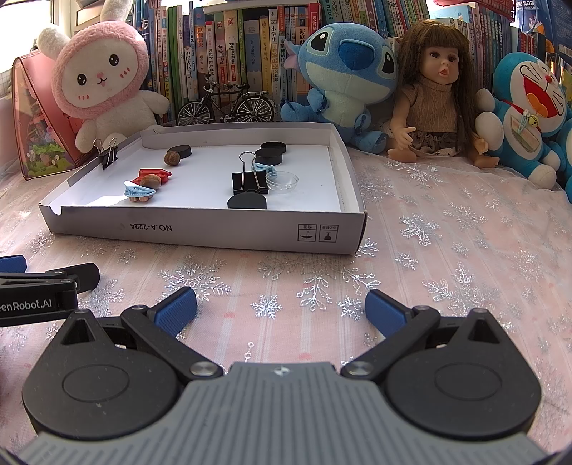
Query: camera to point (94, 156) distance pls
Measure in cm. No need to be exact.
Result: 39 centimeters.
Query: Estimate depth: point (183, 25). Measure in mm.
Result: Roughly 360 millimeters.
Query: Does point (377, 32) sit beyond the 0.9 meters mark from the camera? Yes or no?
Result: no
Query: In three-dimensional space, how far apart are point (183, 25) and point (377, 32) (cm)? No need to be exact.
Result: Approximately 36 centimeters.
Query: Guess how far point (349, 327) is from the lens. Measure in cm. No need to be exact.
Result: Approximately 14 centimeters.
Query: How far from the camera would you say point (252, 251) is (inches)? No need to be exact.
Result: Estimated at 7 inches.
